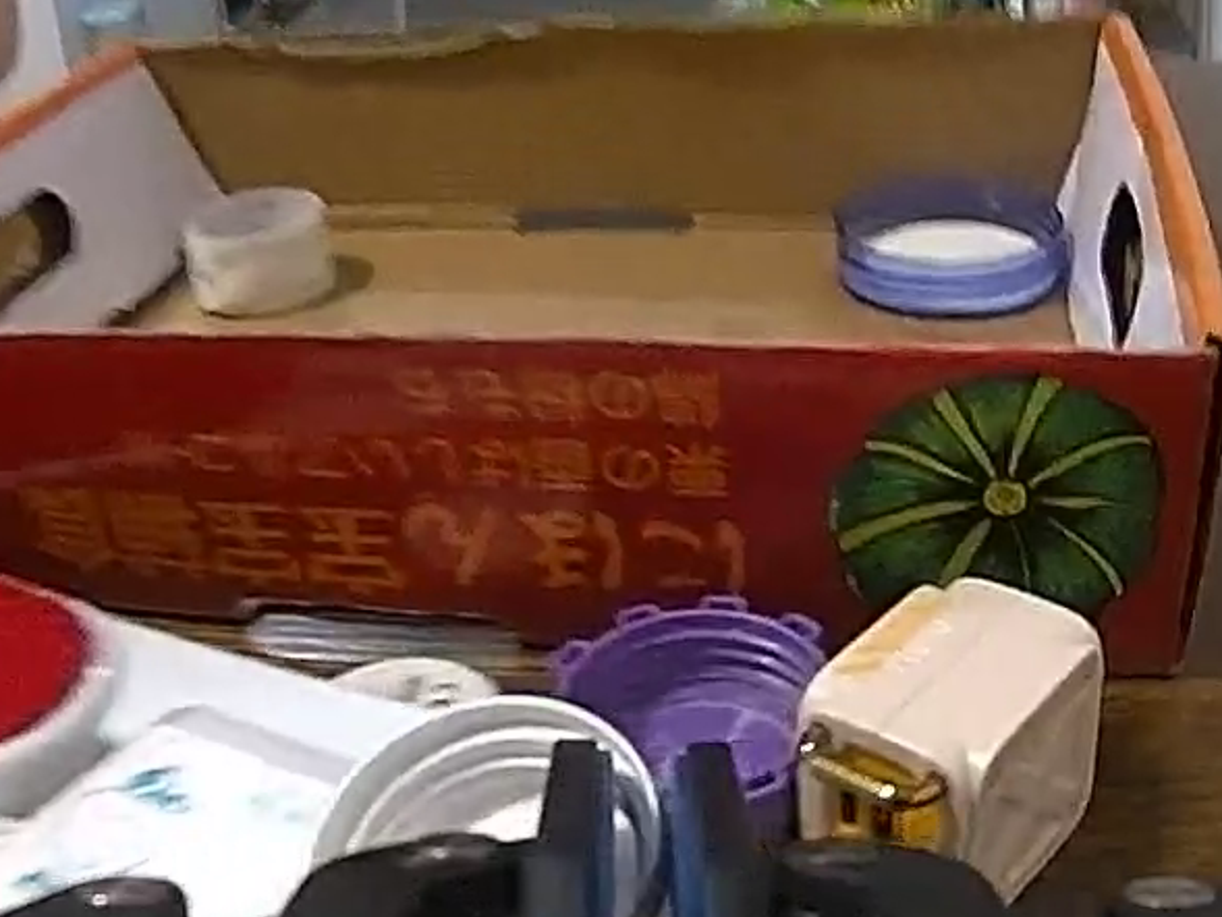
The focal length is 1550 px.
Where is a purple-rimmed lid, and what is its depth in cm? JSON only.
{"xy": [949, 245], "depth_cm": 45.5}
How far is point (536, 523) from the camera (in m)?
0.291
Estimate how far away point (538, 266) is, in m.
0.480
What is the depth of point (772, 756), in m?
0.247
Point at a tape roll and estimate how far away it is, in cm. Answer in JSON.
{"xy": [258, 245], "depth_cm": 45.7}
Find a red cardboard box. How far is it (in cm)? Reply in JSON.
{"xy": [467, 494], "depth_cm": 29.1}
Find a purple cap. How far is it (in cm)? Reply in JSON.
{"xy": [685, 681], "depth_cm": 26.7}
